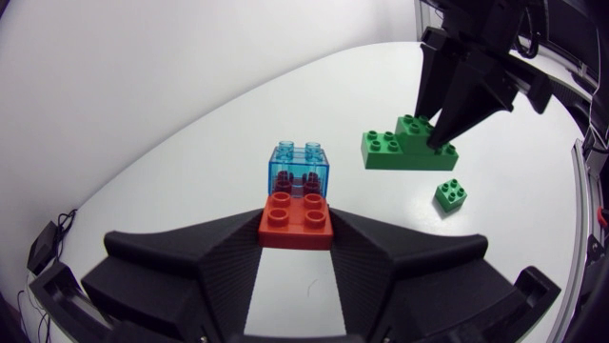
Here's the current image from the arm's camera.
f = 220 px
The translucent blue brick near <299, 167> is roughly 31 millimeters across.
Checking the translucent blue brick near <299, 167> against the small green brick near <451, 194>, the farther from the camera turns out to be the small green brick.
